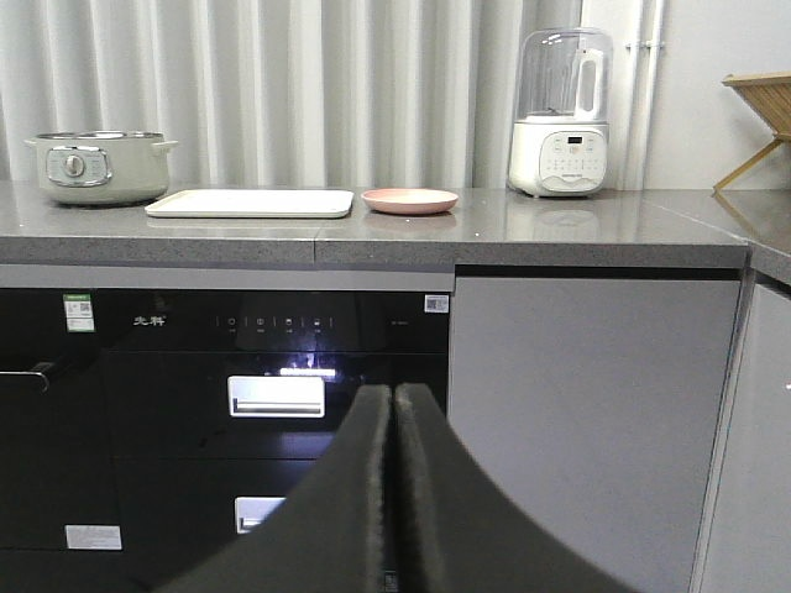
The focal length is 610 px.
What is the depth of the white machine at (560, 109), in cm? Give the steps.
Actual span ~ 36.0 cm
Edge pixels: (556, 195), (565, 30)
Apparent span = sqrt((565 - 556)**2 + (195 - 30)**2) = 165 px
Depth = focal length * actual span / apparent span = 610 * 36.0 / 165 = 133.1 cm
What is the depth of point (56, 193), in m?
1.169
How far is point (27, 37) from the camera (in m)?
1.486
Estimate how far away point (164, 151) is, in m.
1.272
